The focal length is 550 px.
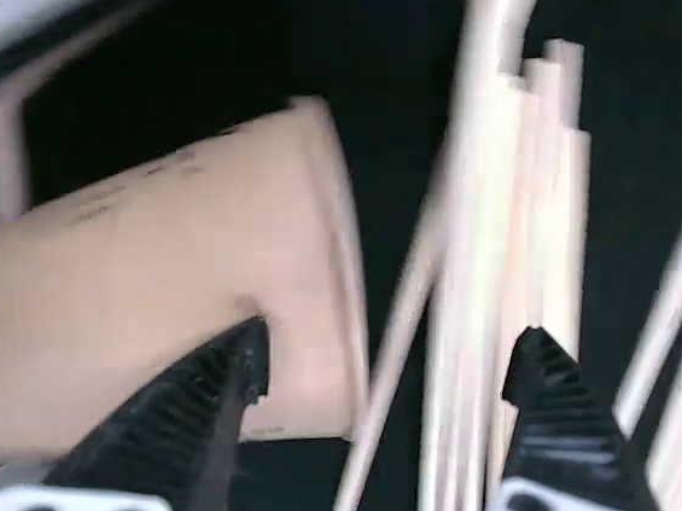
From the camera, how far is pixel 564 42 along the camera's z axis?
143 mm

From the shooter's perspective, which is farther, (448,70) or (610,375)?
(610,375)

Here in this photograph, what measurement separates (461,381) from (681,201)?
0.084 meters

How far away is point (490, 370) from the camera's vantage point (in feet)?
0.588

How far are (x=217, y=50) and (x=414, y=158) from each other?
0.195 ft

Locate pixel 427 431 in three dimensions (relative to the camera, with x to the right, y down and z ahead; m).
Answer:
(0.029, 0.059, 0.188)

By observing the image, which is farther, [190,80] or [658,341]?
[658,341]

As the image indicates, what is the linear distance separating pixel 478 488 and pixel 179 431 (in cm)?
14.1

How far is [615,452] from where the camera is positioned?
89mm

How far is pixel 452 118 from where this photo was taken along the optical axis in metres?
0.148

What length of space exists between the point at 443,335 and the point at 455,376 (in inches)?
0.63

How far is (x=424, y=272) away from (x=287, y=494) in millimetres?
95

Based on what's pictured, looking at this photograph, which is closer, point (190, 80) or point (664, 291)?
point (190, 80)

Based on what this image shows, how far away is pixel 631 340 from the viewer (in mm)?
179

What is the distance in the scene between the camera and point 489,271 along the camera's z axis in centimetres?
16.6

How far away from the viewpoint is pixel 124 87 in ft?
0.464

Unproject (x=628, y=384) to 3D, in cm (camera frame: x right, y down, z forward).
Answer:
(9.5, 4.2, 18.5)

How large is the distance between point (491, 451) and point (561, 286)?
6.3 cm

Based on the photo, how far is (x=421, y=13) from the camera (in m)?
0.138

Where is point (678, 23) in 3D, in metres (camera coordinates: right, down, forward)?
(0.087, -0.060, 0.143)

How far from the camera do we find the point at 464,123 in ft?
0.486
